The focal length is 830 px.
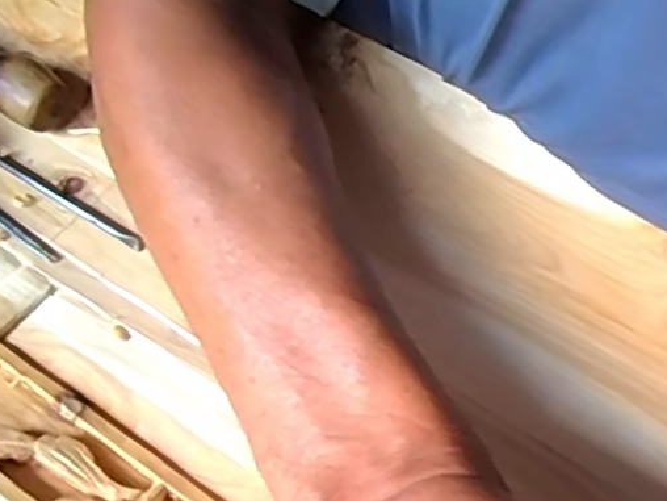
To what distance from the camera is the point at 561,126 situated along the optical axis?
12.97 inches

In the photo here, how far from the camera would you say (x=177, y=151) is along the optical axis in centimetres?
27.5

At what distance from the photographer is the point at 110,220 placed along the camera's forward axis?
0.353 meters

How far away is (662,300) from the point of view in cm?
33.8

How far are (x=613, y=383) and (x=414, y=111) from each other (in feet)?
0.482

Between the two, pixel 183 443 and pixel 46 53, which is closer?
pixel 183 443

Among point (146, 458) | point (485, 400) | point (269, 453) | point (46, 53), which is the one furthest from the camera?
point (46, 53)

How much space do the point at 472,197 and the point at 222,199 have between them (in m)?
0.131

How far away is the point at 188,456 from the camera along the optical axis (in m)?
0.295

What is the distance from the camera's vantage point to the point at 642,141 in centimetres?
28.9

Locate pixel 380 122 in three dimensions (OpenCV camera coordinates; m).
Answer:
(0.021, -0.058, 0.378)

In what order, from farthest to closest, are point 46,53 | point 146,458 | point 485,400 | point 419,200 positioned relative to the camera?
point 46,53 → point 419,200 → point 485,400 → point 146,458

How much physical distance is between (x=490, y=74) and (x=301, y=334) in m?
0.150

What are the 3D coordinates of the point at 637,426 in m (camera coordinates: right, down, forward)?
(0.115, 0.066, 0.316)

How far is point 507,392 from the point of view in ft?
1.056

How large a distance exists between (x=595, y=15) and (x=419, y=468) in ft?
0.495

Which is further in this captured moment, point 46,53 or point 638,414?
point 46,53

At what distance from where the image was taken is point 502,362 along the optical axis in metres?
0.326

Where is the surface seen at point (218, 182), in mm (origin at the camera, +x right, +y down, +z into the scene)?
(-37, -22, 269)

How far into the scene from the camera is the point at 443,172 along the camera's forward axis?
1.193 feet

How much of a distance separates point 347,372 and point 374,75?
0.191m

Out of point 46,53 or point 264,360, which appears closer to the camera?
point 264,360

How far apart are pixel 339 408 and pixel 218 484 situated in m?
0.077
